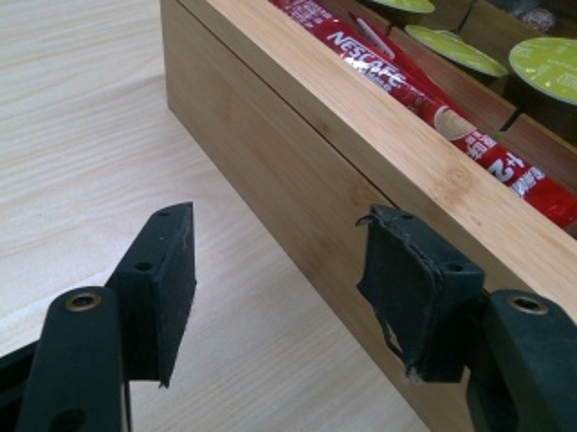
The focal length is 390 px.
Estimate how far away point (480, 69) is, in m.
0.171
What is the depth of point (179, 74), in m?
0.212
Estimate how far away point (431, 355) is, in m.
0.076
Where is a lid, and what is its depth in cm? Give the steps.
Pixel: (440, 40)
Opposite edges: (408, 25), (505, 73)
Size in the image = √((505 − 408)² + (73 − 25)²) = 108 px
Physical size ≈ 5.0 cm
Depth = focal length × physical size ÷ size in the image = 390 × 5.0 ÷ 108 = 18.1 cm
